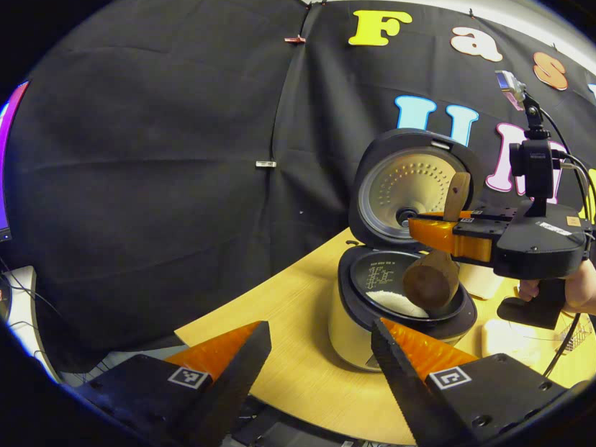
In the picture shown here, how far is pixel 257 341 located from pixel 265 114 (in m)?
1.00

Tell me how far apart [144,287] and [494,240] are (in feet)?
2.94

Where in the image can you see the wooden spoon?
(434, 271)

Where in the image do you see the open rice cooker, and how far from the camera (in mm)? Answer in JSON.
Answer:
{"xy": [398, 300], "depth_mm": 411}

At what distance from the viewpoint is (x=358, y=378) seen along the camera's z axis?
0.923ft

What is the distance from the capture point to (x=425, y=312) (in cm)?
36.9

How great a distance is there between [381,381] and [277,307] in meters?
0.27

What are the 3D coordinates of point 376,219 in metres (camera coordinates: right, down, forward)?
(0.145, -0.009, 0.410)

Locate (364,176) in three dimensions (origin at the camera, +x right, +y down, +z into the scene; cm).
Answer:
(10.6, -8.6, 35.1)

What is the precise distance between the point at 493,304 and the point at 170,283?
1068 mm

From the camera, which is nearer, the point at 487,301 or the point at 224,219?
the point at 487,301

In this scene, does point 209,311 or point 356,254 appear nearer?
point 356,254

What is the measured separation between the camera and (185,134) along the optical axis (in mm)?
641

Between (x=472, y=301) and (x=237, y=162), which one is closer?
(x=472, y=301)

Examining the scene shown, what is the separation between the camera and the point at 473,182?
0.968 ft

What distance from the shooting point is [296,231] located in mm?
1080

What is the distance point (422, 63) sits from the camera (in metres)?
0.61

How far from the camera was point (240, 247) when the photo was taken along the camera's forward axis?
3.363ft

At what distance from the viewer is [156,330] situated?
0.70 m
